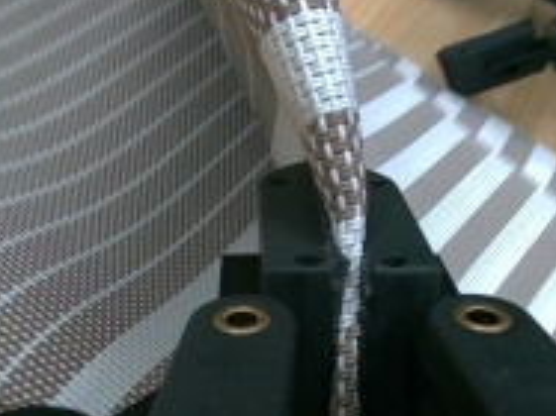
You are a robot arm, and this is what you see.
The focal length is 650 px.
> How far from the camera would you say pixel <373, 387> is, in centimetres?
8.7 centimetres
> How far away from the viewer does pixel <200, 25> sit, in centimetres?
26.2 centimetres
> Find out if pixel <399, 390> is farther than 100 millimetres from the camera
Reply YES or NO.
NO
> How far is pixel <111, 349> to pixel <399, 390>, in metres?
0.089 metres
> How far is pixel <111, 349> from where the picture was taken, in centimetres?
15.4 centimetres
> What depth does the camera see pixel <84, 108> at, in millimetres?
224 millimetres
